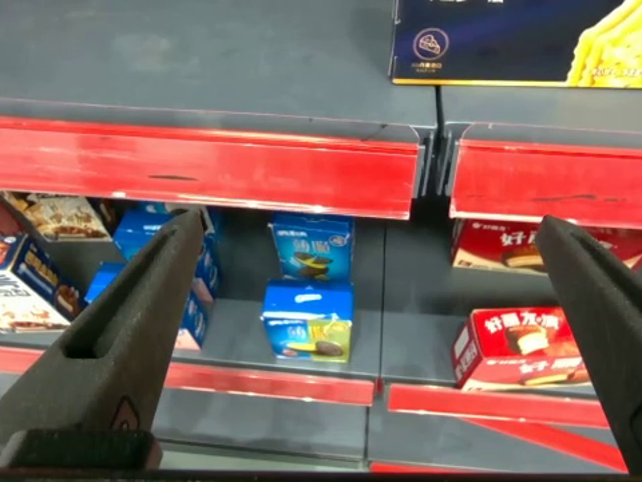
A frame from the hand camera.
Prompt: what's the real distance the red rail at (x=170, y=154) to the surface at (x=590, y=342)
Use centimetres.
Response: around 20 cm

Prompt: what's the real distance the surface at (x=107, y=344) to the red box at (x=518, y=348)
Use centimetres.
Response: around 46 cm

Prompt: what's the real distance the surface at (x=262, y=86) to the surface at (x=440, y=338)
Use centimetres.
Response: around 45 cm

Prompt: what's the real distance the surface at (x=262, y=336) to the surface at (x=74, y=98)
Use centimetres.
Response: around 42 cm

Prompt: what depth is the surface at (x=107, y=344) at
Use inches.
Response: around 3 in

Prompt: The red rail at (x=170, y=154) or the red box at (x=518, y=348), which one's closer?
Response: the red rail

